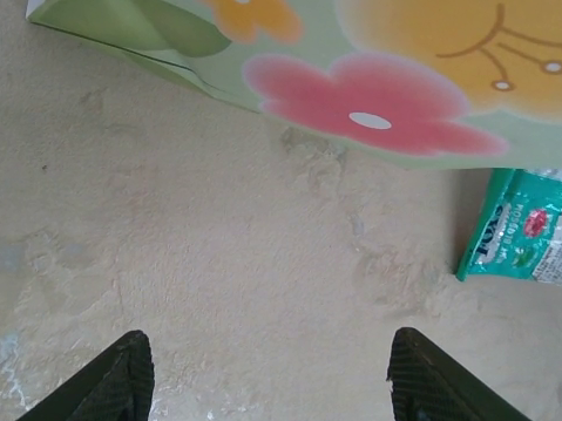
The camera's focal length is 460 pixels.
What's the 3D distance point (203, 99) to point (427, 6)? Roughly is fine.
approximately 0.13 metres
Camera-to-point (427, 6) range? Roughly is fine.
approximately 0.08 metres
whether point (203, 99) is farther from the viewer than point (222, 82)
(Y/N)
Y
is point (482, 47) more distant from the lens than point (363, 259)
(Y/N)
N
If I'm looking through this camera, how far away is point (395, 12)? Roughly is fine.
approximately 0.08 metres
